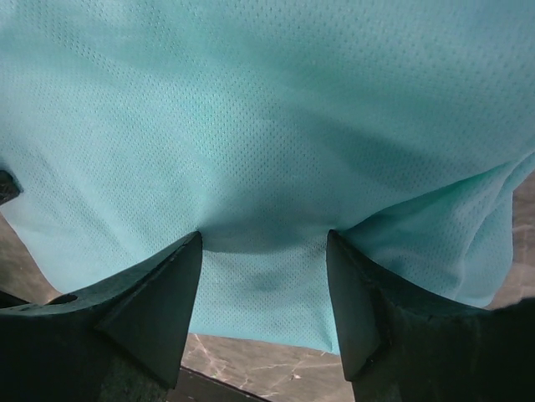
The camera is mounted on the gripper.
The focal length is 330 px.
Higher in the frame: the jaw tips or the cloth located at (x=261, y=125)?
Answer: The cloth located at (x=261, y=125)
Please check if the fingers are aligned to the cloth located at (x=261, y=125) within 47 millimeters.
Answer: No
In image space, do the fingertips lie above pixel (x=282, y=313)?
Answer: Yes
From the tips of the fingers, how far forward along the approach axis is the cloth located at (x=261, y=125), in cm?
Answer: Approx. 0.7 centimeters
